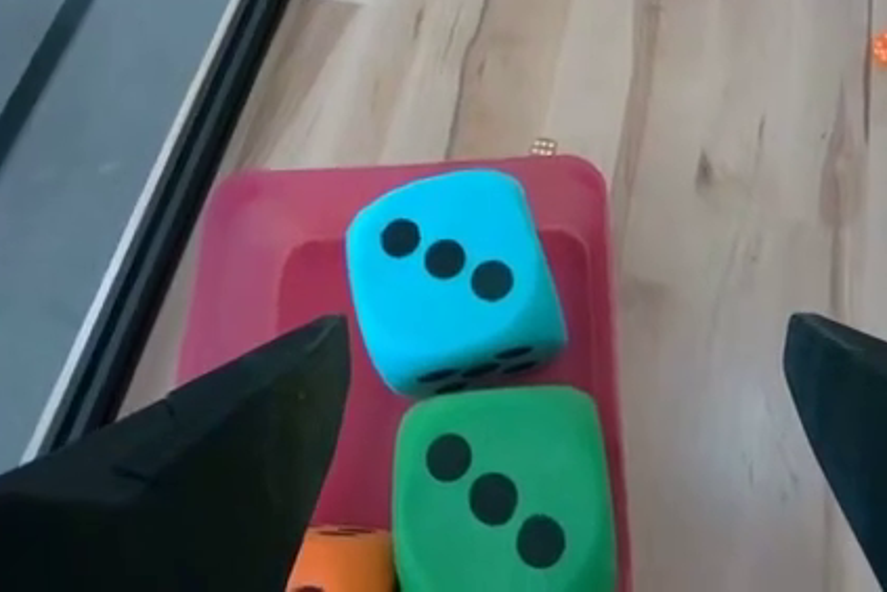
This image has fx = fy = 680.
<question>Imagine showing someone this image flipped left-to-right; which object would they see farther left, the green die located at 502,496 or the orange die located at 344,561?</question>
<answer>The green die</answer>
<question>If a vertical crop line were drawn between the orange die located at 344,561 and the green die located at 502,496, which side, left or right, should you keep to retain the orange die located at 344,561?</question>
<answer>Left</answer>
